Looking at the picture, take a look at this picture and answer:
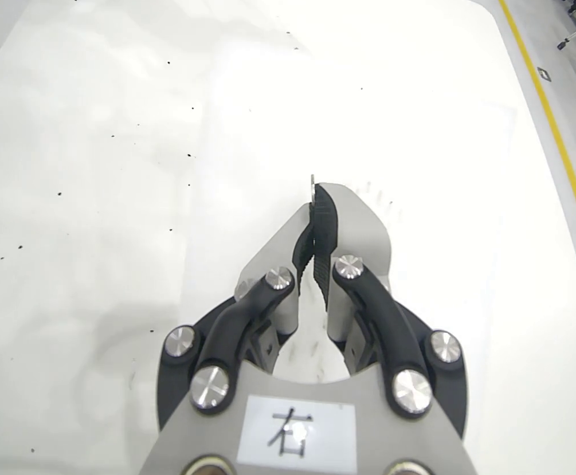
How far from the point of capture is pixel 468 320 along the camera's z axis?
0.753 feet

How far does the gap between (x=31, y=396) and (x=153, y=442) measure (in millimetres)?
79

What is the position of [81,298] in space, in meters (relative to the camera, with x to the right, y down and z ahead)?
(-0.135, 0.040, 0.181)

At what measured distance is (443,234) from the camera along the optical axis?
0.806ft

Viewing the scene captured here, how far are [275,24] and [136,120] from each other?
0.185 metres

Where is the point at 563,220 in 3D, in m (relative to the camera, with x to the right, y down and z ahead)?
(0.330, -0.017, 0.292)

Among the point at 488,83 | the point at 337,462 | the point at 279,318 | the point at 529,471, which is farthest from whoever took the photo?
the point at 488,83

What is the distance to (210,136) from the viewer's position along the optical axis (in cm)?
22.3

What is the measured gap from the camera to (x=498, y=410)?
0.708 feet

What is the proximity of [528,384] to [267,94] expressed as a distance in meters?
0.351

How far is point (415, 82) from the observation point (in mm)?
290

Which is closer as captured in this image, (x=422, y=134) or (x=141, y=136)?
(x=141, y=136)

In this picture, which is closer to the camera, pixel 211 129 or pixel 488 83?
pixel 211 129

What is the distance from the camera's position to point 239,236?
207 mm

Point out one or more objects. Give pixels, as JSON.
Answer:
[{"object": "key", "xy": [313, 187]}]

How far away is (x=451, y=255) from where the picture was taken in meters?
0.242

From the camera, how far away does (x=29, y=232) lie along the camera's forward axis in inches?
7.18

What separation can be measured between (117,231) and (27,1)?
25.8 centimetres
